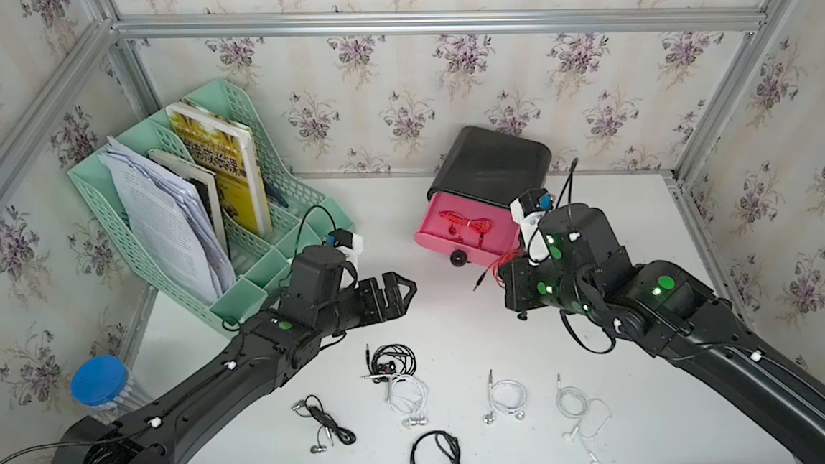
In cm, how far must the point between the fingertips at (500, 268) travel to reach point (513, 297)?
11.2
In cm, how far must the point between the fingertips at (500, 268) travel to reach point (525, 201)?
13.6
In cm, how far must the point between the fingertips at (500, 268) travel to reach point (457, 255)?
17.3
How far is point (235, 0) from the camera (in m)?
0.953
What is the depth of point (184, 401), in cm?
49.0
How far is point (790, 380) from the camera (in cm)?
44.1
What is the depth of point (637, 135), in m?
1.197
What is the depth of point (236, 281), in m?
0.941
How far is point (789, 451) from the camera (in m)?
0.452
